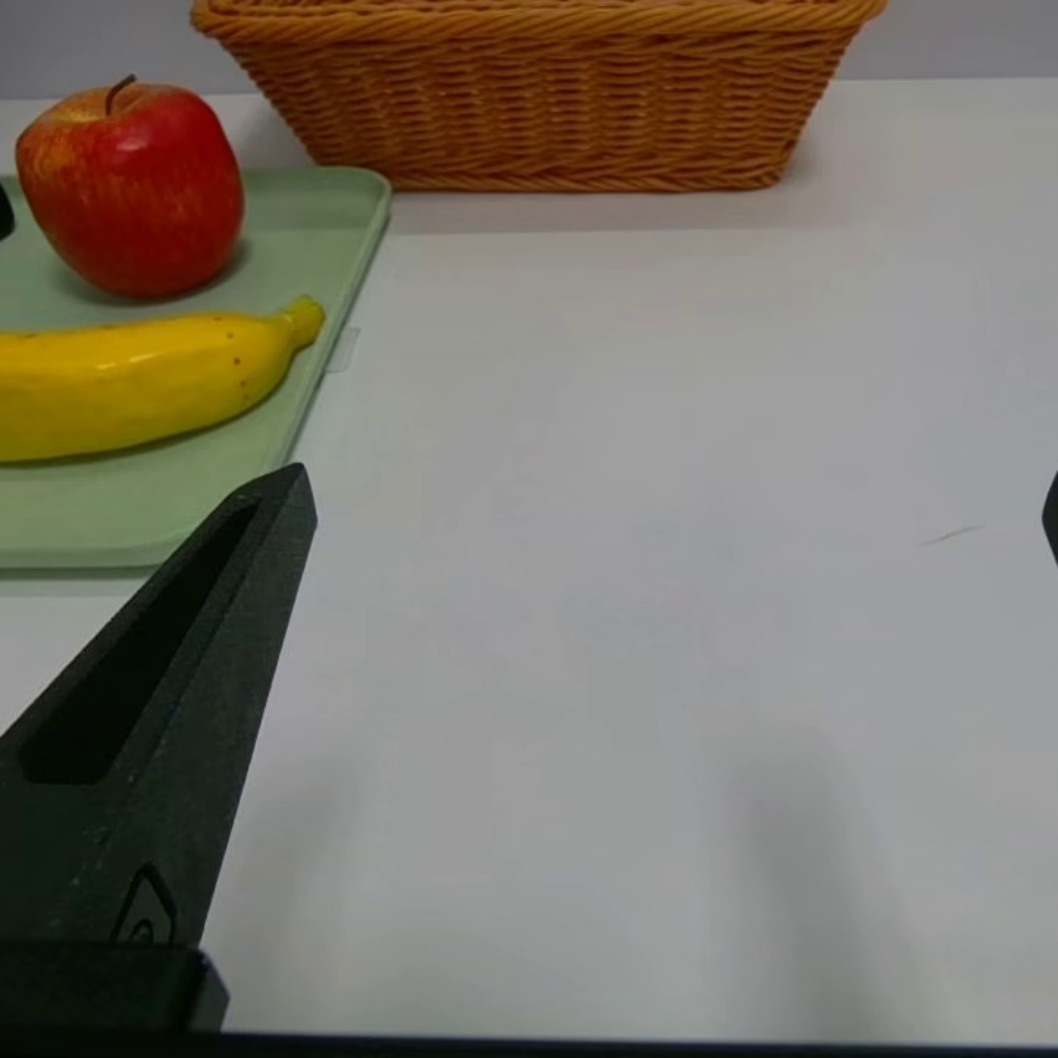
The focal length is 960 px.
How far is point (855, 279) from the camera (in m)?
0.39
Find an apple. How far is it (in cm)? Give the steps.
Pixel: (125, 156)
Edge pixels: (40, 228), (232, 151)
Size in the image = √((232 − 40)² + (228 − 151)²) = 207 px
Physical size ≈ 7.6 cm
Distance = focal length × physical size / size in the image = 960 × 7.6 / 207 = 35.2 cm
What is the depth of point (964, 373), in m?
0.33
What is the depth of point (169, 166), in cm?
34.8
